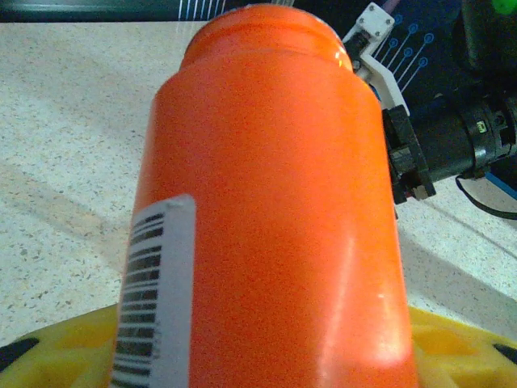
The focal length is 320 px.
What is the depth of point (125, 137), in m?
0.346
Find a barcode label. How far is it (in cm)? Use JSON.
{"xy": [153, 335], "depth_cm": 4.4}
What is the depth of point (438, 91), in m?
0.621
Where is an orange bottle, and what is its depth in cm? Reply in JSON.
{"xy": [283, 295], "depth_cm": 4.2}
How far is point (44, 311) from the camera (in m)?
0.213
